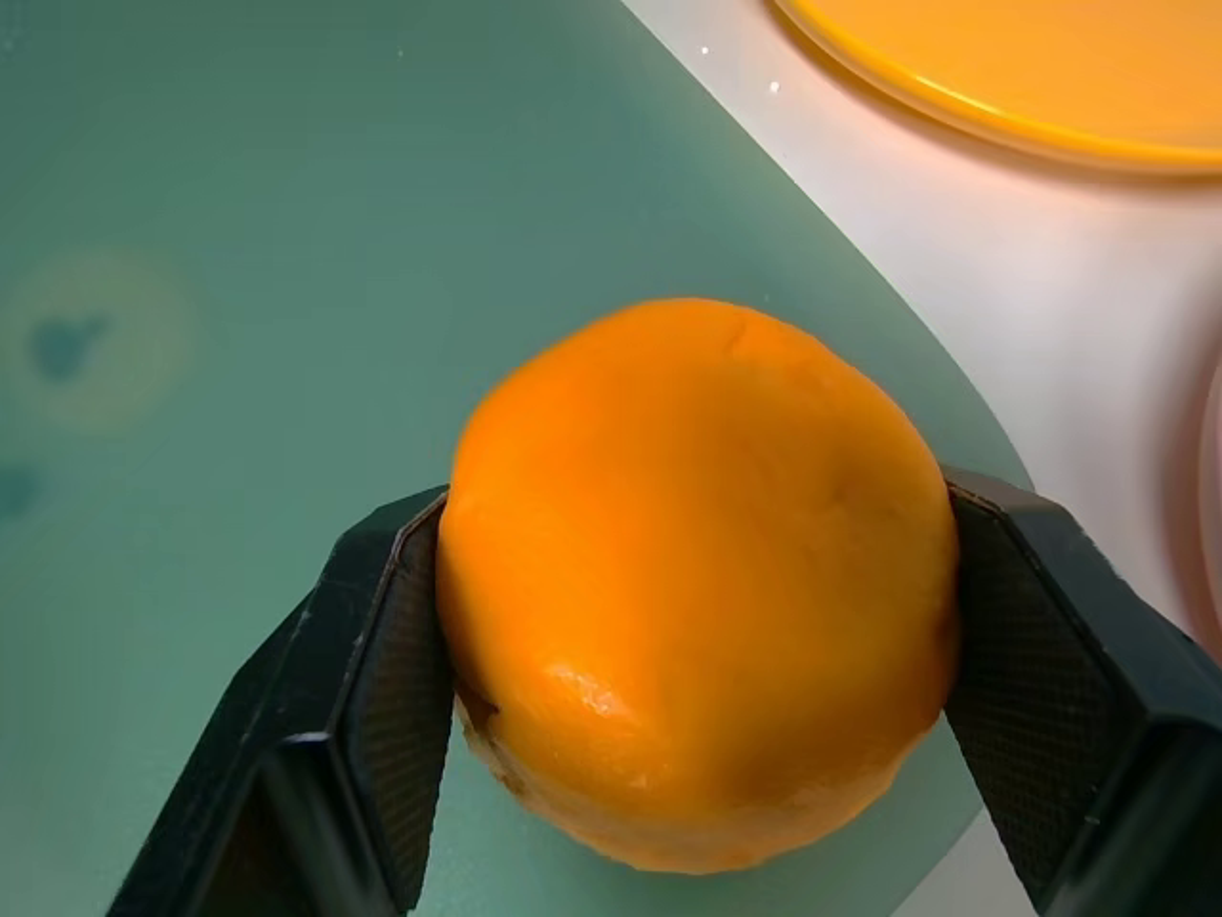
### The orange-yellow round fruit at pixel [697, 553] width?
about 0.053 m

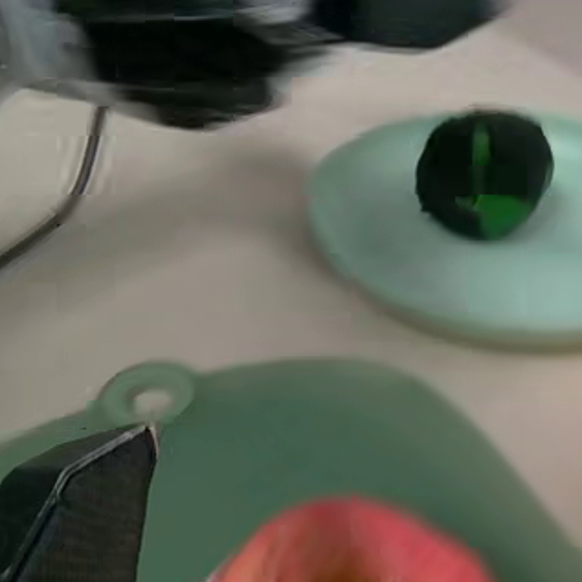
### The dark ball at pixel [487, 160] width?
about 0.057 m

